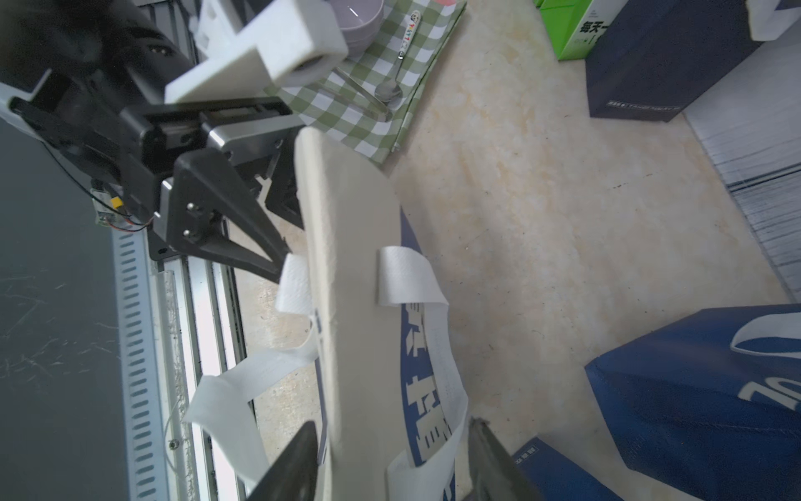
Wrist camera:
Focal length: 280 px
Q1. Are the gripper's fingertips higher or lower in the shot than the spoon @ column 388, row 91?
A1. In the shot, the gripper's fingertips appear lower than the spoon @ column 388, row 91.

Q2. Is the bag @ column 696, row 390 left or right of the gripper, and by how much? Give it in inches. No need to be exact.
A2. 9 in right, more or less.

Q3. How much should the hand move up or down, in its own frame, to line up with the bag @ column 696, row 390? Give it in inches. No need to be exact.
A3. Shift 4 in down.

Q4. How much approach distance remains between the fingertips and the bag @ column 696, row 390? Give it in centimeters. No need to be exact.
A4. 10 cm in the pointing direction.

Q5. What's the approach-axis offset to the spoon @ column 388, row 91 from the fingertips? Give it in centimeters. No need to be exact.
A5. Approx. 40 cm.

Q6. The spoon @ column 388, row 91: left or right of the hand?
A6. Left, as far as I can tell.

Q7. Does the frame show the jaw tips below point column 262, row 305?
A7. Yes.

